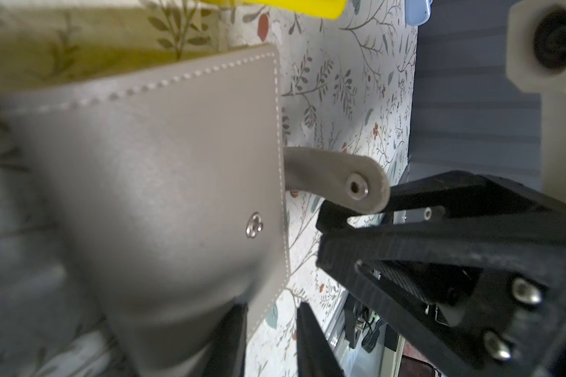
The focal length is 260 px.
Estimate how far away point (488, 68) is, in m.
0.439
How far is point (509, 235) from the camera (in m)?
0.079
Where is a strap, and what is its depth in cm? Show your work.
Position in the image: (335, 177)
Edges: (332, 202), (339, 152)
Size in the image = √((339 - 332)² + (202 - 152)²) = 50 px
Physical size ≈ 1.9 cm
Distance from the camera = focal length · physical size / size in the image = 260 · 1.9 / 50 = 9.9 cm
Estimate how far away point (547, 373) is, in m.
0.076
